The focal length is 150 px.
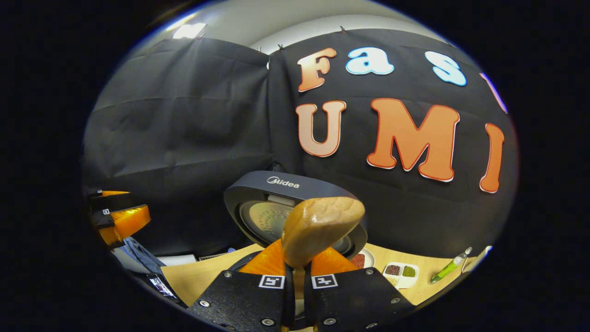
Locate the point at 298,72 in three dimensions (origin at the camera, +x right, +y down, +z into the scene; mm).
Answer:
(18, -699, 744)

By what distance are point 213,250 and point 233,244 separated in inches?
6.88

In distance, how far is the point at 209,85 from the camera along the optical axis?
2.012 ft

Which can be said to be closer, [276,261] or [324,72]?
[276,261]

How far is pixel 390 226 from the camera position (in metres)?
0.50

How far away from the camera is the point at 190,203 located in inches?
23.99

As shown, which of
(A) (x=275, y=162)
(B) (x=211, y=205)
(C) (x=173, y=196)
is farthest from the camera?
(A) (x=275, y=162)

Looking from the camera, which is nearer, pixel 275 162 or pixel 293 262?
pixel 293 262

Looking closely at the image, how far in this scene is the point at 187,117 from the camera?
0.55m

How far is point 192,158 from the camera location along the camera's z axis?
61.1 centimetres

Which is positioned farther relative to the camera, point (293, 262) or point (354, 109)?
point (354, 109)

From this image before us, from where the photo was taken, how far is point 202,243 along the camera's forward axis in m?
0.67

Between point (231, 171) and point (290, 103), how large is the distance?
61.1 cm

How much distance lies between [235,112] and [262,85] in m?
0.39

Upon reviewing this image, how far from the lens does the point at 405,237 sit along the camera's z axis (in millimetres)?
444

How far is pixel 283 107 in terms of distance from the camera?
90.2 cm

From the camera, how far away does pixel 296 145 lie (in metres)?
0.92

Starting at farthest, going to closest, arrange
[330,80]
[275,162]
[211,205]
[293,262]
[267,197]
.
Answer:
1. [275,162]
2. [211,205]
3. [330,80]
4. [267,197]
5. [293,262]

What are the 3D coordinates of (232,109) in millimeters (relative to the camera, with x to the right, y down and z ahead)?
(-394, -420, 770)

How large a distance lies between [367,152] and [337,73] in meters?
0.49

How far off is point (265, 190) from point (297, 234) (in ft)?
0.25

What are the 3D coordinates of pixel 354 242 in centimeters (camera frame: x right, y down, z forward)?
(7.3, 10.4, 15.3)

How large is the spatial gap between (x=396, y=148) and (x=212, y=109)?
93.5 centimetres
